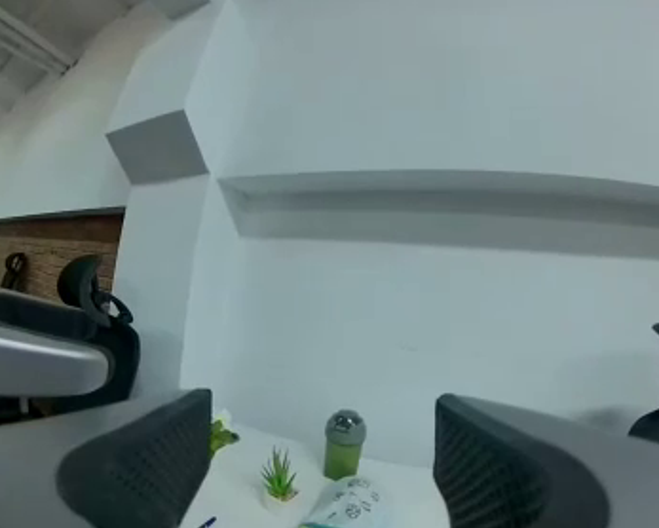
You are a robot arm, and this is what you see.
Query: Measure how far the spot at [394, 367] and the pouch at pixel [346, 517] are from each other.
Result: 16.7 inches
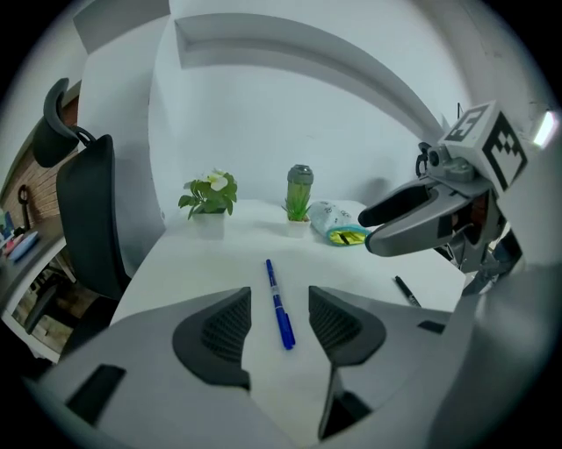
Query: Measure how far the spot at [234, 227] and the spot at [223, 249] are from each other.
Result: 3.5 inches
